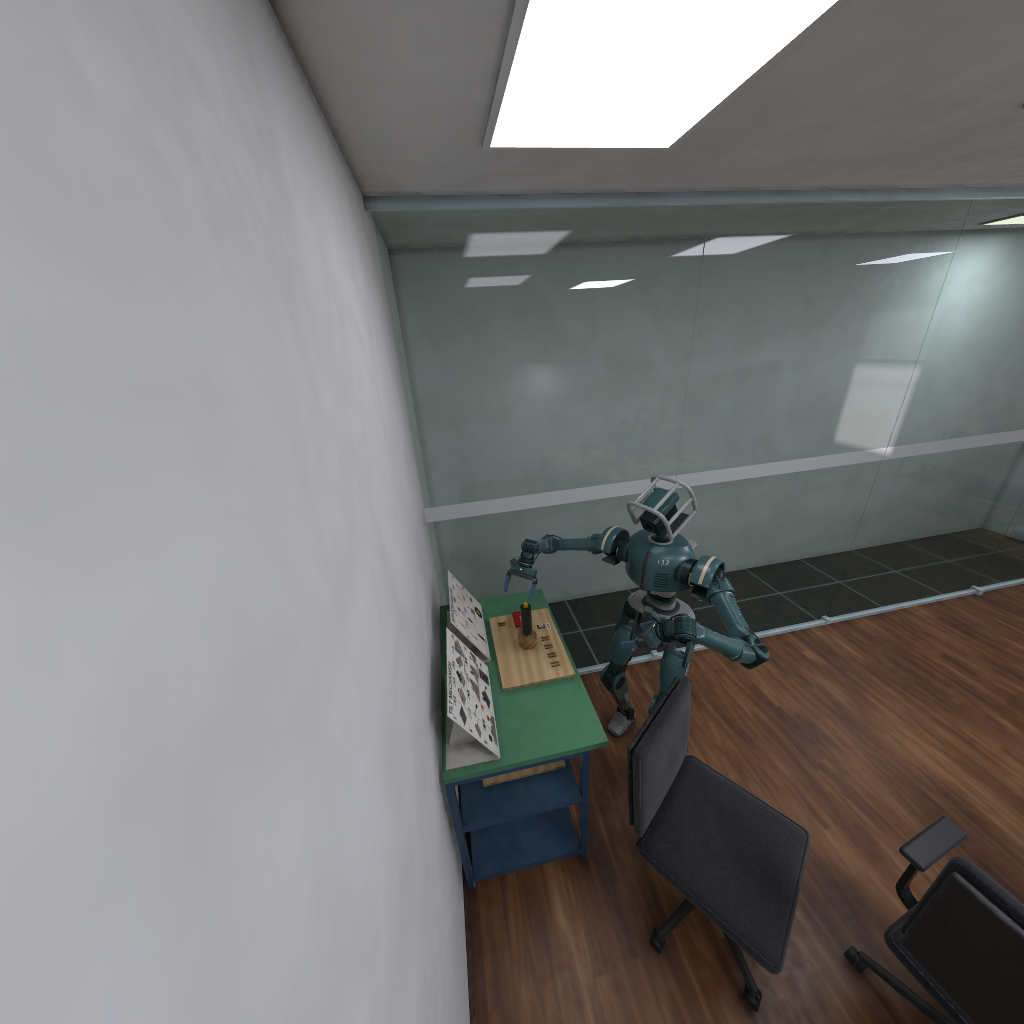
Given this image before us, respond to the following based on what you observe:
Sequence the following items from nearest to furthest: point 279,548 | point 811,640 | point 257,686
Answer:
point 257,686
point 279,548
point 811,640

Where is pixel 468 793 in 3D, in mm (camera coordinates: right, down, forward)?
(-175, 1134, 1508)

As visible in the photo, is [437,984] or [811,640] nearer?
[437,984]

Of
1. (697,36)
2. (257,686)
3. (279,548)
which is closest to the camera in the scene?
(257,686)

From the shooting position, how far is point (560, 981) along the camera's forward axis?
1.358 metres

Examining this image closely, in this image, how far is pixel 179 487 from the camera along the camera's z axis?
0.262 metres

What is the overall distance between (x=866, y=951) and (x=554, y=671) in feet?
4.812

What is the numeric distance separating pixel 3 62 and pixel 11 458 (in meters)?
0.200

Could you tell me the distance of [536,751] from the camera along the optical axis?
4.405 ft

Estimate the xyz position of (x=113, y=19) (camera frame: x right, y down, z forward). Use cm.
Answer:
(-27.8, -34.3, 26.1)

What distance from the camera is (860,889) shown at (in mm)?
1525

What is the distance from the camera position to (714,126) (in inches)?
42.60

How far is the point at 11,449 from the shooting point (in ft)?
0.541

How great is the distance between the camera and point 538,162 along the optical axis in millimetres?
1222

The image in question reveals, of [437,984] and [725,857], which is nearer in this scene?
[437,984]

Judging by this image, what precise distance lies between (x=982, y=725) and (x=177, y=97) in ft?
12.307

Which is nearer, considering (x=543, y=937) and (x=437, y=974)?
(x=437, y=974)

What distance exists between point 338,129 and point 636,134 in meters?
0.813

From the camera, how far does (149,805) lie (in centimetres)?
20.7

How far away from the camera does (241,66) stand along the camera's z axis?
466 millimetres

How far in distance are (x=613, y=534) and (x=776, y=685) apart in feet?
5.779

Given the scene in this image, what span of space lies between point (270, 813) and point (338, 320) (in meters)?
0.813

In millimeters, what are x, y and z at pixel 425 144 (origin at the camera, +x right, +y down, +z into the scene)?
(-246, -1047, 1066)
